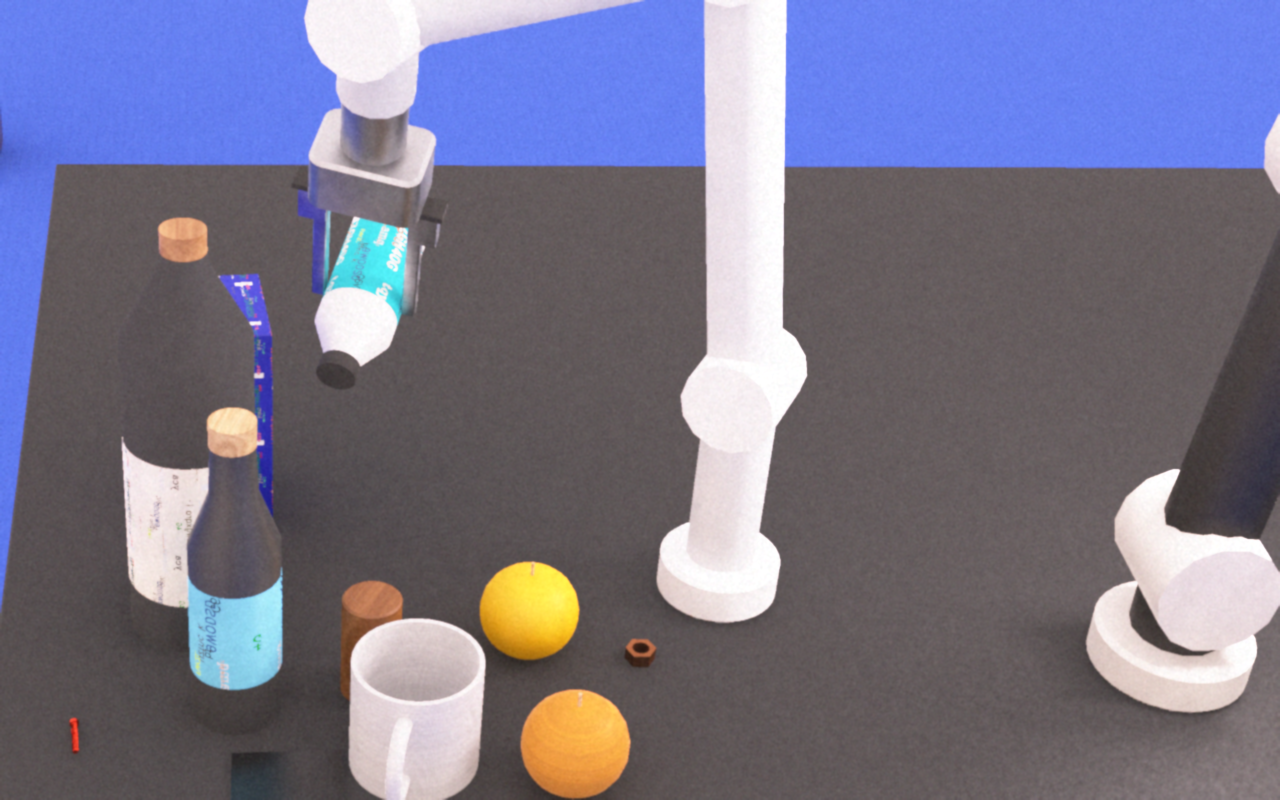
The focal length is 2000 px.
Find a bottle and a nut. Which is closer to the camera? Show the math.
Bottle: at (234, 588), depth ≈ 126.9 cm
Nut: at (640, 653), depth ≈ 143.0 cm
Depths: 126.9 < 143.0
Closer: bottle
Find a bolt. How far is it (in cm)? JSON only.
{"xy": [74, 729], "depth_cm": 131.8}
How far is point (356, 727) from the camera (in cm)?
128.7
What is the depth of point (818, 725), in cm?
139.8
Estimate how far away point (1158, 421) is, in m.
1.789
